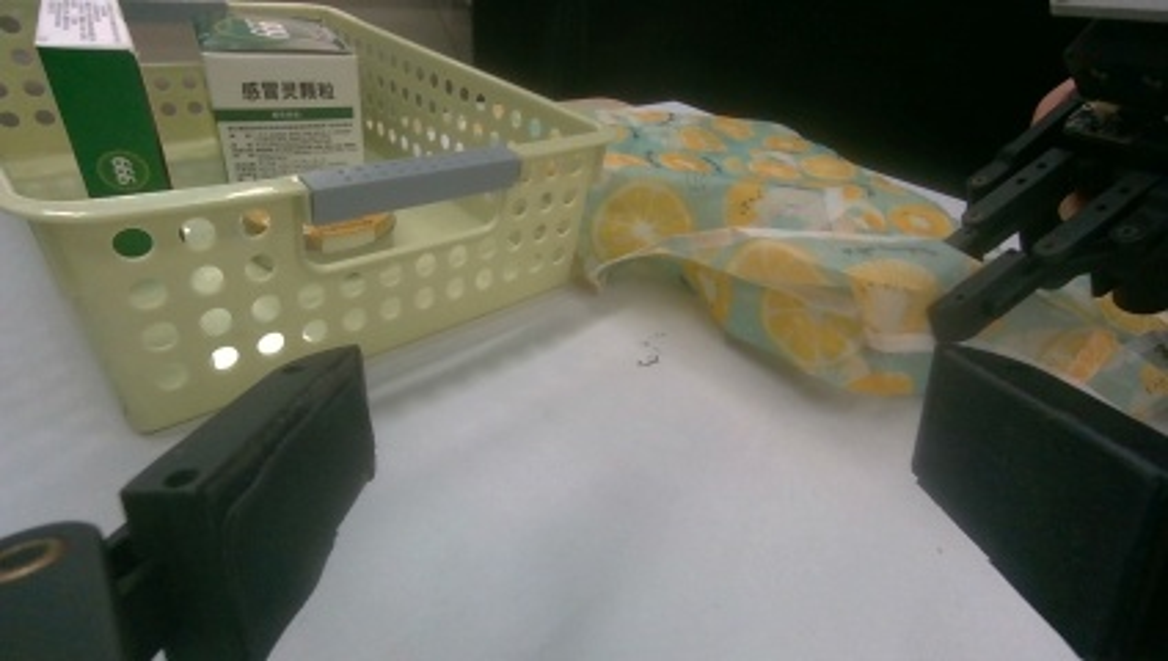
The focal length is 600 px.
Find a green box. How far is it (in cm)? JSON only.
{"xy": [84, 34], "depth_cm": 22.5}
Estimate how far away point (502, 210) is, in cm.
24.4
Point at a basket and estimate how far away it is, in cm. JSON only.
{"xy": [196, 282], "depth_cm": 17.3}
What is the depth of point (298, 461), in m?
0.070
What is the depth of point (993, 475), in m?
0.077
